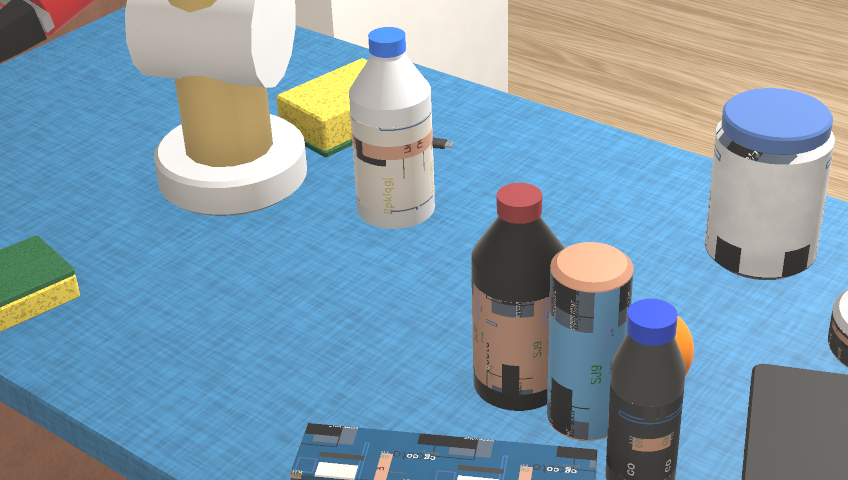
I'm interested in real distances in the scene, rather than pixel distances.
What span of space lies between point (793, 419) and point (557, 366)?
6.61 inches

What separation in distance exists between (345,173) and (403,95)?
0.161 metres

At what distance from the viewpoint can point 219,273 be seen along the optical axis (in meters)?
1.101

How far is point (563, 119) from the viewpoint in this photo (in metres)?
1.294

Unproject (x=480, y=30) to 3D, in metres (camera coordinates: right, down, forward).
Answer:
(0.098, -0.365, 2.350)

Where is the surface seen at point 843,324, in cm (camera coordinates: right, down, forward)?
(30.0, 6.0, 96.5)

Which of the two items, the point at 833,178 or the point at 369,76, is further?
the point at 833,178

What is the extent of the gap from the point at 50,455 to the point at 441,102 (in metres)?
0.727

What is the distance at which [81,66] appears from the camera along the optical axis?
4.672 feet

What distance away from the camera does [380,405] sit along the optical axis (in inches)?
37.78

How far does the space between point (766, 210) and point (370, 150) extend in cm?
32.0

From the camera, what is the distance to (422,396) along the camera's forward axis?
3.170 feet

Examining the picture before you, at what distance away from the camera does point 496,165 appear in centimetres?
122.8

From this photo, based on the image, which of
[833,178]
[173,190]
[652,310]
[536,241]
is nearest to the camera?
[652,310]

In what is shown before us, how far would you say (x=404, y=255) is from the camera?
1114 millimetres

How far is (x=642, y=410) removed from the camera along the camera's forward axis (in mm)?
831

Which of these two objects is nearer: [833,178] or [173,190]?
[173,190]
